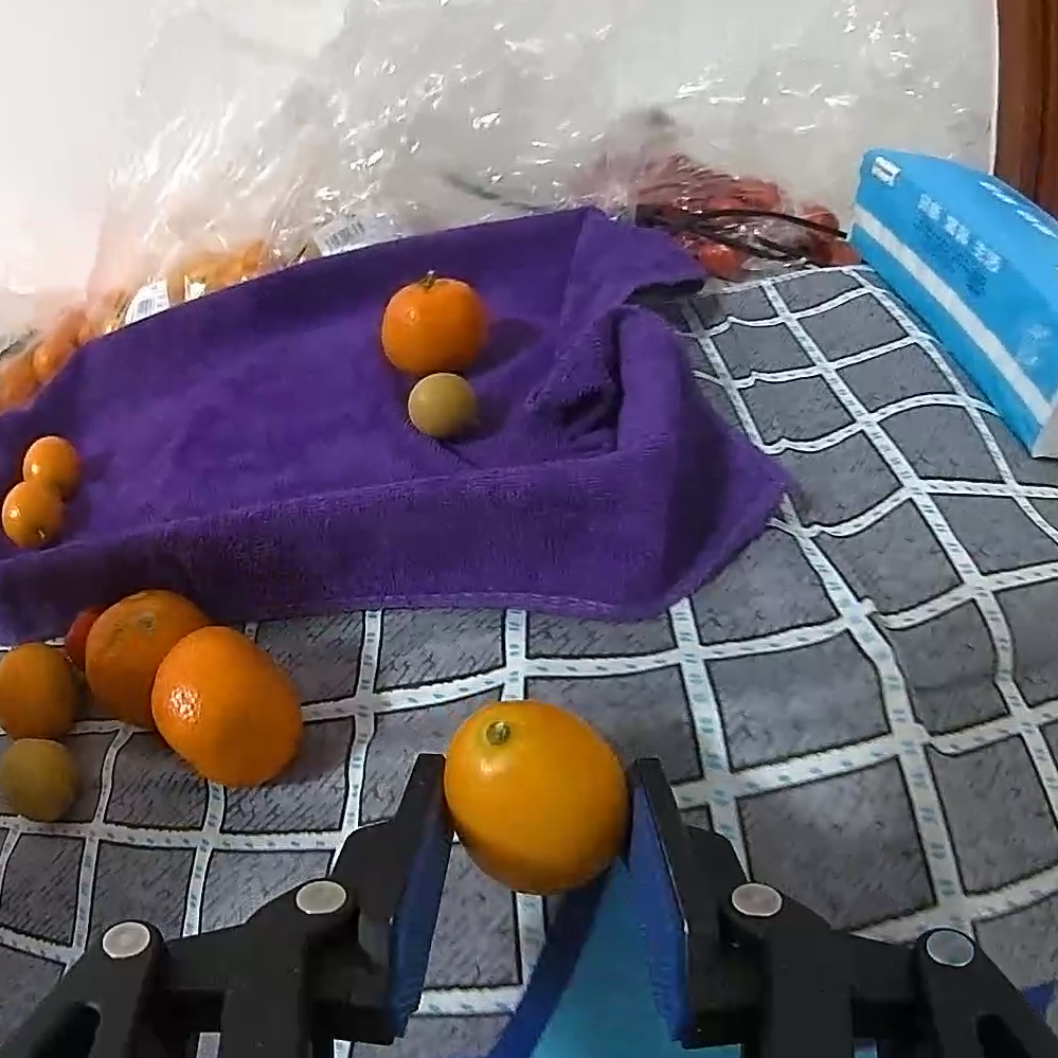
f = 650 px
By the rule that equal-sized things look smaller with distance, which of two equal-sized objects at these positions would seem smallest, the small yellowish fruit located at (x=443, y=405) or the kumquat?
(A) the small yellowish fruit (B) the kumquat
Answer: A
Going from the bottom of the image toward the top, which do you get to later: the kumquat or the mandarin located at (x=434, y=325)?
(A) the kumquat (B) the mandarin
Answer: B
